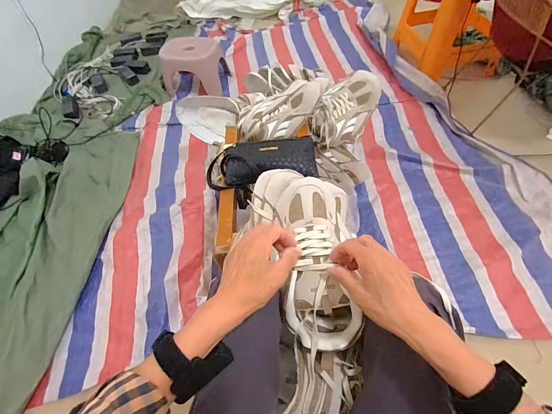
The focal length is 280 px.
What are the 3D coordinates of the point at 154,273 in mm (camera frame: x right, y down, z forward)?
(-381, 208, 886)

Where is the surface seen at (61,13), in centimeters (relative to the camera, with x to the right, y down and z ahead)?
(-116.7, -105.2, 153.1)

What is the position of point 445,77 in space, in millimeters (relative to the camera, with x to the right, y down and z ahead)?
(724, -557, 1207)

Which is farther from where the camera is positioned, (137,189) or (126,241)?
(137,189)

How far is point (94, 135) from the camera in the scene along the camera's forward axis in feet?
4.05

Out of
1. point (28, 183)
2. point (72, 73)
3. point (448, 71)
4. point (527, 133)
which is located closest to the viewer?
point (28, 183)

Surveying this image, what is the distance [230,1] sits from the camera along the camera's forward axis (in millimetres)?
1839

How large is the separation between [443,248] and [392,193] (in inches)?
9.81

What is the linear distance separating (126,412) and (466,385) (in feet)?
0.94

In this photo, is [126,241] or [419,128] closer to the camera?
[126,241]

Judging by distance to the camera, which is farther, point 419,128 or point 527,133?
point 527,133

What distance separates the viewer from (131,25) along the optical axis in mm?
1805

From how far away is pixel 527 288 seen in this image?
78.6cm

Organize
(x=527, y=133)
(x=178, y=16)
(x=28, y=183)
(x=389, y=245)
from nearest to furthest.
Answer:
(x=389, y=245) → (x=28, y=183) → (x=527, y=133) → (x=178, y=16)

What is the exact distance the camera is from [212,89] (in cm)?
136.8

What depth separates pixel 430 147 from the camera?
3.651 feet

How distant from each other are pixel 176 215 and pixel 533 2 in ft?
3.92

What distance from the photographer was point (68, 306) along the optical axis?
819 millimetres

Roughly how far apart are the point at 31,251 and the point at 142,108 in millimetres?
763

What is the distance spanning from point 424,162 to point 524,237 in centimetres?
36.9

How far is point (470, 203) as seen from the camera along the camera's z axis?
95.0 cm

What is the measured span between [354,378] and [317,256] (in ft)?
0.58

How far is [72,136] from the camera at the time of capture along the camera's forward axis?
3.995ft
